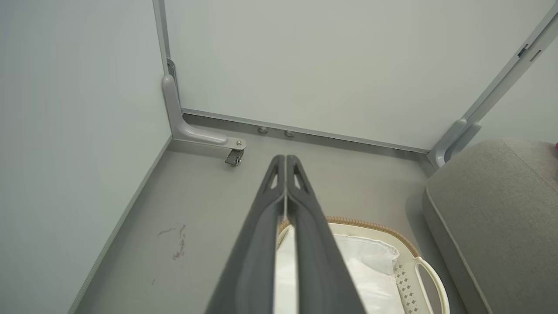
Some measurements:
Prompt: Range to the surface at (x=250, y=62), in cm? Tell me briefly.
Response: From the viewpoint of this photo, the surface at (x=250, y=62) is 59.0 cm away.

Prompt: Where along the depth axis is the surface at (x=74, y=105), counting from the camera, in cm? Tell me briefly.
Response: The surface at (x=74, y=105) sits 25.8 cm from the camera.

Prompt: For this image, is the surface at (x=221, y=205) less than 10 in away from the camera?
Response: Nope.

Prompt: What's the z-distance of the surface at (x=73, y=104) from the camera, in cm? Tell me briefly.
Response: From the viewpoint of this photo, the surface at (x=73, y=104) is 25.6 cm away.

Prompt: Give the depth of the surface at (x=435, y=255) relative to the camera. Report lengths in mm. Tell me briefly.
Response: Relative to the camera, the surface at (x=435, y=255) sits at a depth of 566 mm.

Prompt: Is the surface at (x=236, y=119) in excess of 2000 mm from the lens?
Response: Nope.

